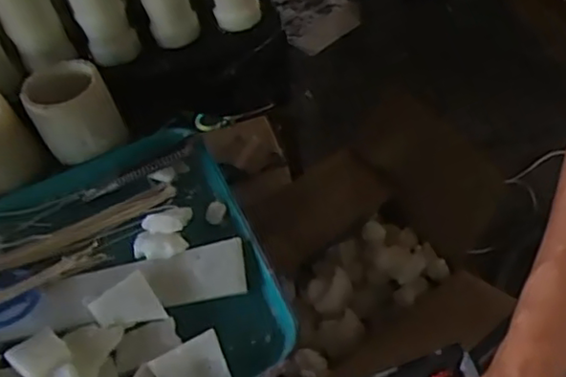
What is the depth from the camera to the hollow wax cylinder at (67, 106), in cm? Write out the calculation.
Opposite edges: (49, 66), (95, 157)
Real size across the line of sight ≈ 12.5 cm
Size in the image = √((95 - 49)² + (157 - 66)²) = 102 px
Focal length ≈ 620 px
Depth = focal length · real size / size in the image = 620 · 12.5 / 102 = 76.0 cm
